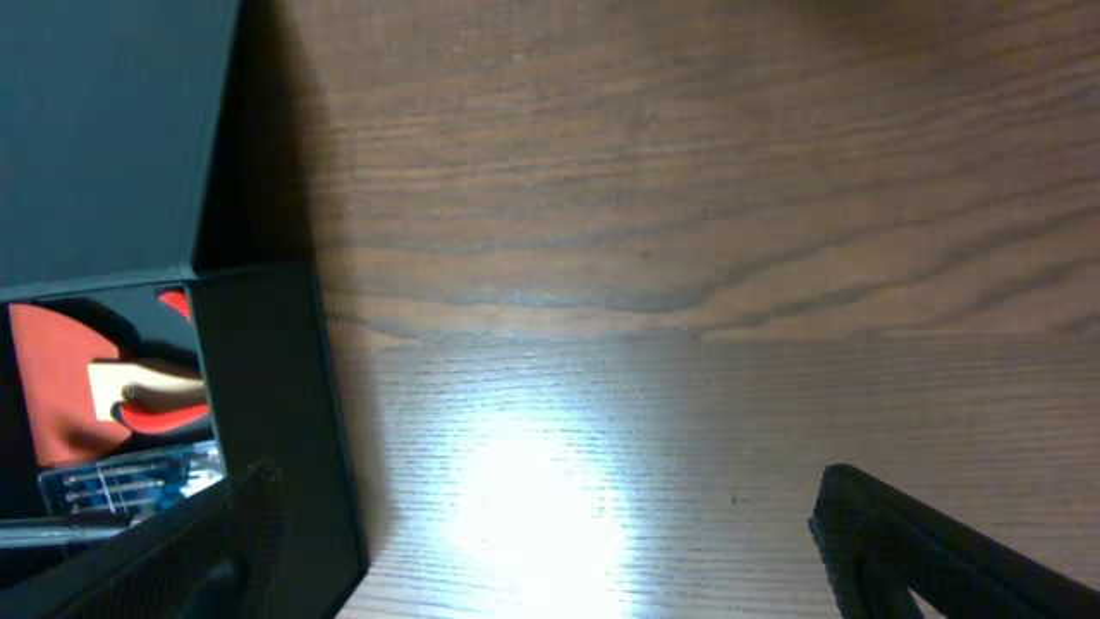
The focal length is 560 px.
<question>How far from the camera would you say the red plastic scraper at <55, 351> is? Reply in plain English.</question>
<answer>The z-distance from the camera to the red plastic scraper at <55, 351> is 0.315 m.</answer>
